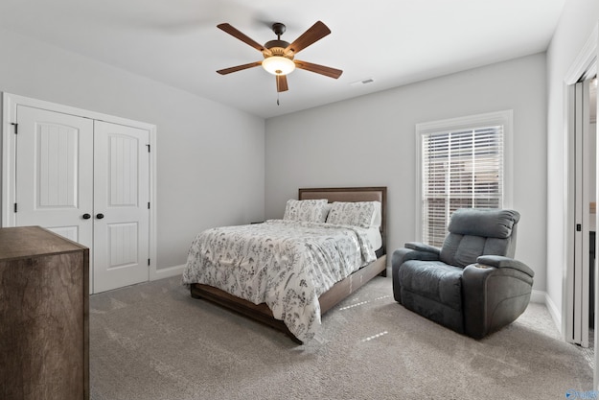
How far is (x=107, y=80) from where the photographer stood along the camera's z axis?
3.36m

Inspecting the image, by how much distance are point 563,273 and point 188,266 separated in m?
3.51

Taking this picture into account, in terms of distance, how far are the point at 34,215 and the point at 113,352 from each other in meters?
1.85

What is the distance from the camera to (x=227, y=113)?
4816 mm

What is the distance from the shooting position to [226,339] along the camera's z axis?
227 cm

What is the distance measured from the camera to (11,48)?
107 inches

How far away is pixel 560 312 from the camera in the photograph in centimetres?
243

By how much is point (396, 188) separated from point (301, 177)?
177 centimetres

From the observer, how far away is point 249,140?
528 cm

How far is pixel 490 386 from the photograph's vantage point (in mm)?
1690

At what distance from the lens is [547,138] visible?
2950 mm

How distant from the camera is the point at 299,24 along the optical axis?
2.56 m

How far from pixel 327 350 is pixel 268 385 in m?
0.55

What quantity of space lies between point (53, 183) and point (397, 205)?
13.9 feet

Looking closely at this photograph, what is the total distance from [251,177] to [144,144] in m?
2.03

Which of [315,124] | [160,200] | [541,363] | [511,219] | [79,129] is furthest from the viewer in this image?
[315,124]

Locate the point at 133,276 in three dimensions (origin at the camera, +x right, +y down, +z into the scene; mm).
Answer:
(-2204, 1018, 3652)

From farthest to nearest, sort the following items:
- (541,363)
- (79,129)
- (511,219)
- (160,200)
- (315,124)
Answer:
1. (315,124)
2. (160,200)
3. (79,129)
4. (511,219)
5. (541,363)

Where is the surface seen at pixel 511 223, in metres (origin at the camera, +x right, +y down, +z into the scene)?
(2.03, 0.23, 2.64)

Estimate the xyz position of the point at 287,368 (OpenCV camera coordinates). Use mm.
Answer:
(-85, 1152, 1881)

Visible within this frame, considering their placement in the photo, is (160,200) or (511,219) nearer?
(511,219)

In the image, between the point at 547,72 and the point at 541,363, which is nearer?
the point at 541,363
